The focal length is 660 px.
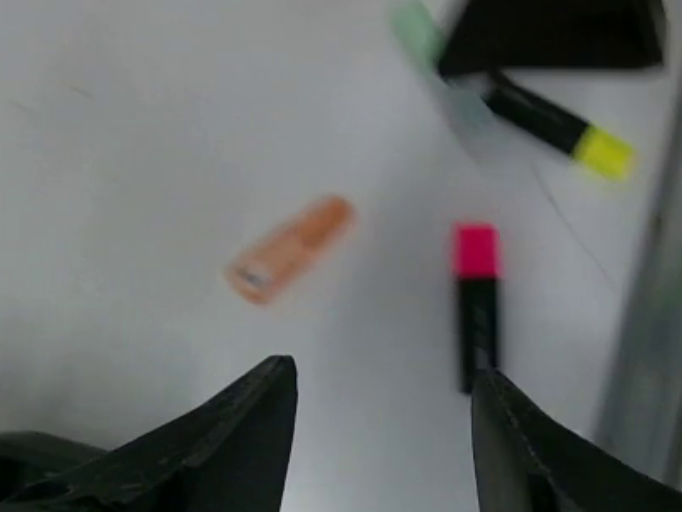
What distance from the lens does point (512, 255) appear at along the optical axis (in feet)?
1.353

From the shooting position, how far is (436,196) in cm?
42.0

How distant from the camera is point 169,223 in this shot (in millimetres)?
413

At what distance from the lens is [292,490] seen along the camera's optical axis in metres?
0.377

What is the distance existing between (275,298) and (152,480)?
32.5 centimetres

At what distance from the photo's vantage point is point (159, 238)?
1.349 feet

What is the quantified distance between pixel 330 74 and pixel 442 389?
0.213m

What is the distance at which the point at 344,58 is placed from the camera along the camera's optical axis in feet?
1.449

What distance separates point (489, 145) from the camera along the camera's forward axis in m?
0.429

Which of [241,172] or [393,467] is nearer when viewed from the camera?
[393,467]

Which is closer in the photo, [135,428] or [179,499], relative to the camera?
[179,499]

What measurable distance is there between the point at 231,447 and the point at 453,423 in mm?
309

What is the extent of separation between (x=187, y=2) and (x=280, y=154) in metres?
0.119

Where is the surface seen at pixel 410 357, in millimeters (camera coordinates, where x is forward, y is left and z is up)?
(396, -42, -62)

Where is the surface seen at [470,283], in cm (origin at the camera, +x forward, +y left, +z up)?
(39.4, -7.8, -1.7)

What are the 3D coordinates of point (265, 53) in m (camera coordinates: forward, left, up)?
(0.441, 0.048, 0.130)

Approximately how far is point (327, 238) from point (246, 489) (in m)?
0.309

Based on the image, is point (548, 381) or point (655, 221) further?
point (655, 221)

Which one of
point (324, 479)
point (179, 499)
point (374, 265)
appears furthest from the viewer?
point (374, 265)

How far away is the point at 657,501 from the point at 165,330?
35.8 centimetres

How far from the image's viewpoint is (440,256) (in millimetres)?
411

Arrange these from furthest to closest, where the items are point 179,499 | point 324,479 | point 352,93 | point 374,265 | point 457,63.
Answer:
1. point 352,93
2. point 374,265
3. point 324,479
4. point 457,63
5. point 179,499

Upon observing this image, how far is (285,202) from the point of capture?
1.369 ft
